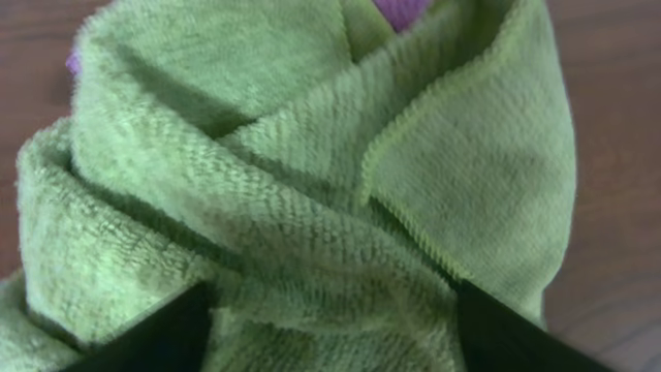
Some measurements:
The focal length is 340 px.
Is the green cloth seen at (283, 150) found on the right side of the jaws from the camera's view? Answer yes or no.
No
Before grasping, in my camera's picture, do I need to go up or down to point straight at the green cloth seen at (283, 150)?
Up
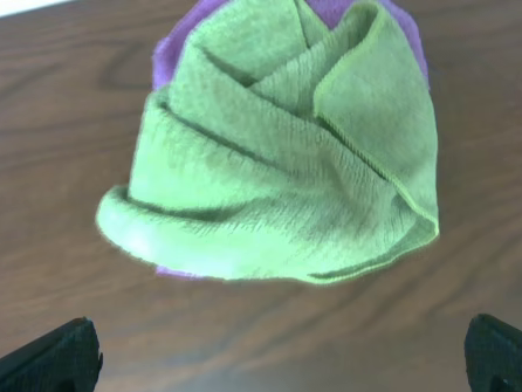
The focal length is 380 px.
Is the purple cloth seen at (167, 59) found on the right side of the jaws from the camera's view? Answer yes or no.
No
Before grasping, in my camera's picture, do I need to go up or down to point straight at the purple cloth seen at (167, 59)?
Up
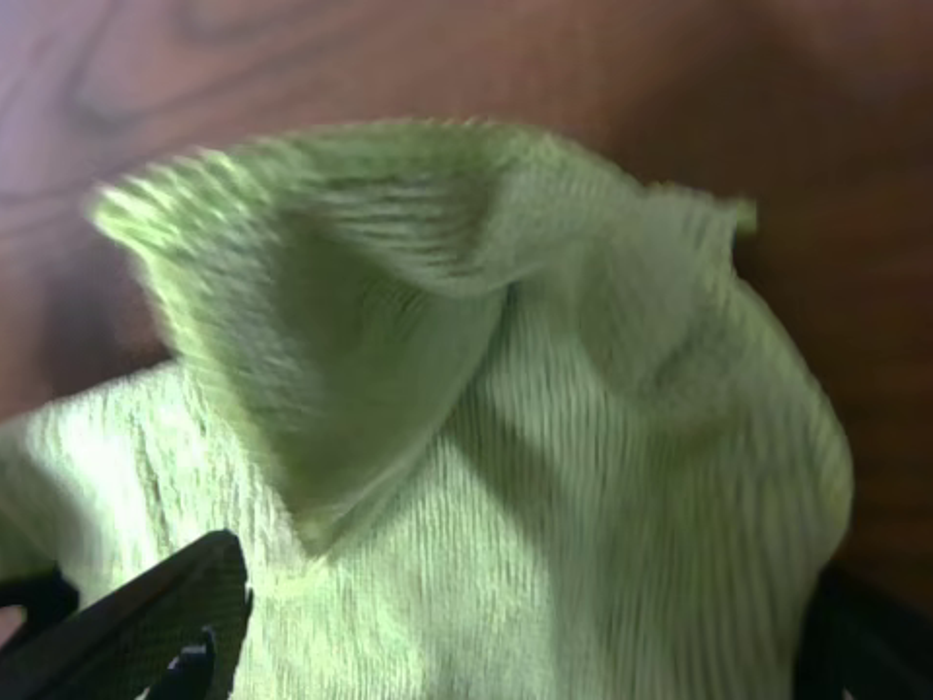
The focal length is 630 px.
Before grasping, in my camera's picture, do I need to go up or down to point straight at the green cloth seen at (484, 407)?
Up
